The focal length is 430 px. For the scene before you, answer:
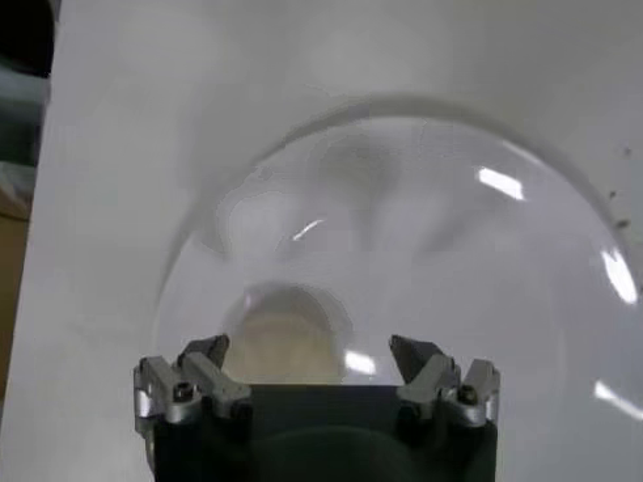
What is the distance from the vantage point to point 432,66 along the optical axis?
0.992ft

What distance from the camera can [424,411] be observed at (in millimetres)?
148

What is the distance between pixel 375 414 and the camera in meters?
0.15

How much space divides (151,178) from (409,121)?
0.18 m

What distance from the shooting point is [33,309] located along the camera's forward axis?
0.29m

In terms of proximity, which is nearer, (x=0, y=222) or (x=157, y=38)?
(x=157, y=38)

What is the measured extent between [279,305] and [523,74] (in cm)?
23.1

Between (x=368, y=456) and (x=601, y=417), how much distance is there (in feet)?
0.84

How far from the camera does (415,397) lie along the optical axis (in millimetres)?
153

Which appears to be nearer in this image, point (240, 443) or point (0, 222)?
point (240, 443)

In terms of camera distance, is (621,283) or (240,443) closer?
(240,443)

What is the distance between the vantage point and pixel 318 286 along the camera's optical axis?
29.3 centimetres

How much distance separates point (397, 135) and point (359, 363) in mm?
154

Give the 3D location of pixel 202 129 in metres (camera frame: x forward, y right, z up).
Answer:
(0.294, -0.083, 0.078)

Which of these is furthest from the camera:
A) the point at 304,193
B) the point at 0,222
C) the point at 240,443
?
the point at 0,222

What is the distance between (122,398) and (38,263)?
0.367 feet

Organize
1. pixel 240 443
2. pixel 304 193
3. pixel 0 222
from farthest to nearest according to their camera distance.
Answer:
pixel 0 222
pixel 304 193
pixel 240 443

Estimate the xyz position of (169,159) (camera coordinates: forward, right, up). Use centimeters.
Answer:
(29.2, -10.6, 5.7)

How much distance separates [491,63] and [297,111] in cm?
13.8

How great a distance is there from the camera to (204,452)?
0.13 m

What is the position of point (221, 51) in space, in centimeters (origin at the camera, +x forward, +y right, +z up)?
(29.5, -7.0, 13.2)

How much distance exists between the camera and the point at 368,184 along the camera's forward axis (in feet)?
0.94

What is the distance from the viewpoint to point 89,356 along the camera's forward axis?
0.948 feet
